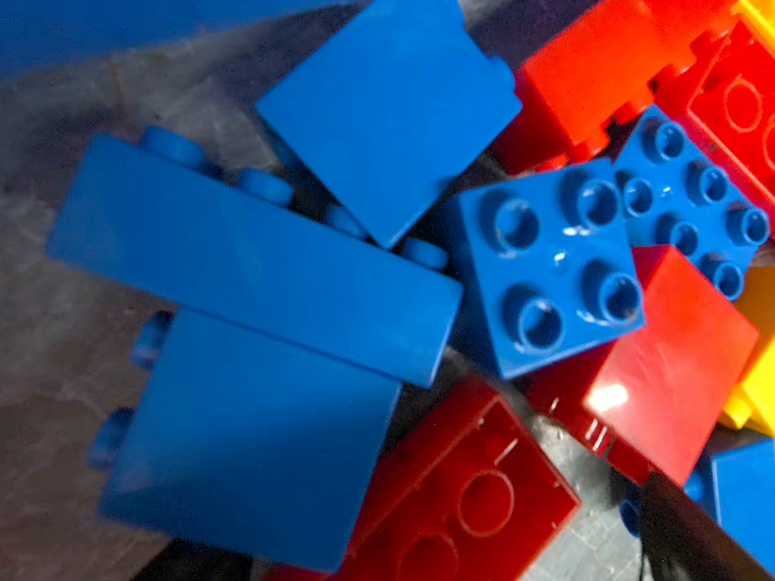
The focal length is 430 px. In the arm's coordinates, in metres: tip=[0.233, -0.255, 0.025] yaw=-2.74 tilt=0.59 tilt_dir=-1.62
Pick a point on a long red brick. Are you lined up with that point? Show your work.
Long red brick: at (437, 523)
Spot straight below the gripper: (449, 495)
Gap right in the picture ~ -0.004 m
Gap up in the picture ~ -0.003 m
Picture right, in the arm's axes = (cos(yaw), sin(yaw)) = (cos(-2.74), sin(-2.74)) = (-0.920, -0.391)
Picture up, in the arm's axes = (-sin(yaw), cos(yaw)) = (0.391, -0.920)
Move = gap right * picture right + gap up * picture up = -0.004 * (-0.920, -0.391) + (-0.003) * (0.391, -0.920) = (0.003, 0.004) m
Target = tip + move = (0.233, -0.255) + (0.003, 0.004) = (0.236, -0.251) m
Distance to move = sqrt(0.003**2 + 0.004**2) = 0.005 m
Lined up (within 0.02 m)? 0.005 < 0.02, so yes
